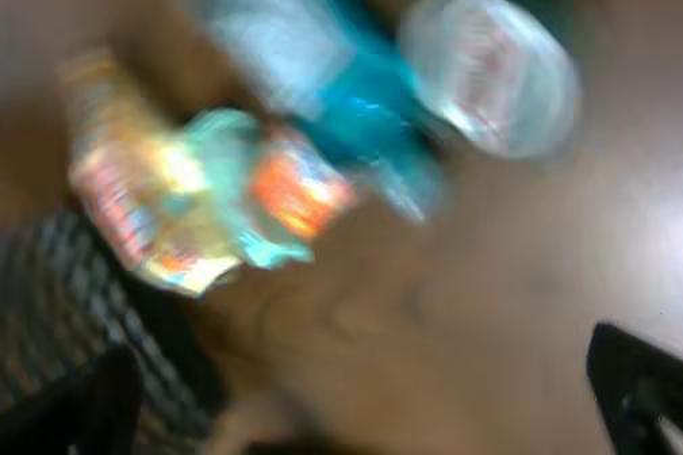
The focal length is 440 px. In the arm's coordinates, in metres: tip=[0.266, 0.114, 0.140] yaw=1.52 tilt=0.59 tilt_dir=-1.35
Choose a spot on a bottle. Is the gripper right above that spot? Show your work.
Bottle: pixel (332, 76)
Where the gripper would land: (533, 136)
Offset right in the image ≈ -0.099 m
Offset up in the image ≈ 0.015 m
Image right, in the arm's axes = (cos(yaw), sin(yaw)) = (cos(1.52), sin(1.52)) = (0.051, 0.999)
Image up, in the arm's axes = (-sin(yaw), cos(yaw)) = (-0.999, 0.051)
Move = offset right * image right + offset up * image up = -0.099 * (0.051, 0.999) + 0.015 * (-0.999, 0.051) = (-0.020, -0.098) m
New position = tip + move = (0.266, 0.114) + (-0.020, -0.098) = (0.246, 0.016) m
Length of the move = sqrt((-0.020)^2 + (-0.098)^2) = 0.100 m
Lined up (within 0.02 m)? 0.100 >= 0.02, so no
